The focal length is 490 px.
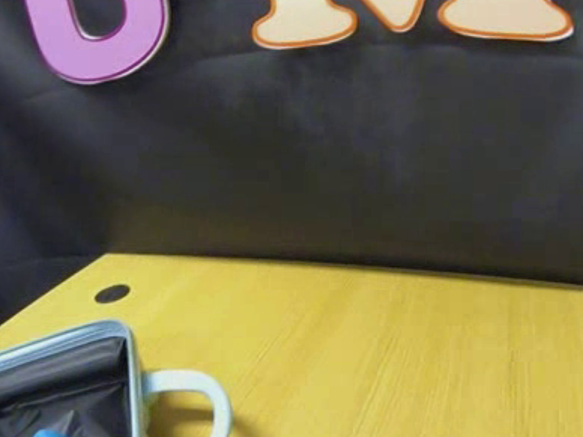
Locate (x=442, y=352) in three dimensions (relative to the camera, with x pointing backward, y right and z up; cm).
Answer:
(-45.8, 15.7, -14.9)

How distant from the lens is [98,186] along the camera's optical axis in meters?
0.762

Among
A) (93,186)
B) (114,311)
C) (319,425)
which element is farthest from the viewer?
(93,186)

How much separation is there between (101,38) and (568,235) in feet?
2.293

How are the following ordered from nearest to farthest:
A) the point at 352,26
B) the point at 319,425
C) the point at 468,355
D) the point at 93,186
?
the point at 319,425 < the point at 468,355 < the point at 352,26 < the point at 93,186

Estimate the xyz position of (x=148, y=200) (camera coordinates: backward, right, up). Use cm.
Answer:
(-74.3, -22.4, 4.0)

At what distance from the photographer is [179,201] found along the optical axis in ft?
2.378

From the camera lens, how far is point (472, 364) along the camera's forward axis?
0.430 m

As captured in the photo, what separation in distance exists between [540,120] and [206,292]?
0.501 m

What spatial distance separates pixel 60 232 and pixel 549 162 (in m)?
0.807

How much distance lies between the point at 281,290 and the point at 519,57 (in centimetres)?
45.1

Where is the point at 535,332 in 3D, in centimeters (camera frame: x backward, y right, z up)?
(-46.7, 27.0, -12.6)

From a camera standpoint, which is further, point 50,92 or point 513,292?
point 50,92

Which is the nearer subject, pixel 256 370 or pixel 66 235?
pixel 256 370

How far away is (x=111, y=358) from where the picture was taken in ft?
1.397

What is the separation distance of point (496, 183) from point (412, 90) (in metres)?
0.159

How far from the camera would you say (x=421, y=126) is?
21.95 inches

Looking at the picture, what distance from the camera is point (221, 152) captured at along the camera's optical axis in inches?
26.08

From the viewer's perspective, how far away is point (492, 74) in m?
0.505

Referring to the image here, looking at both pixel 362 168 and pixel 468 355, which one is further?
pixel 362 168

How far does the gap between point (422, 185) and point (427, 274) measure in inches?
5.59

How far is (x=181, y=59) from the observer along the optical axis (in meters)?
0.619

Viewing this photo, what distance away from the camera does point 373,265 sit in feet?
2.165
